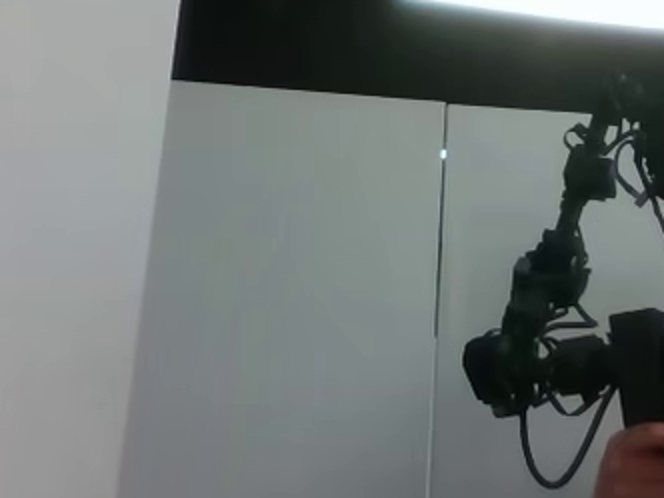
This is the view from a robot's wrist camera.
I'd like the distance from the camera to the spot at pixel (313, 437). Roughly is fine.
5 feet
I'd like the distance from the camera to the spot at pixel (407, 419). Roughly is fine.
5 feet
I'd like the distance from the camera to the spot at pixel (573, 471). Roughly is fine.
4 feet
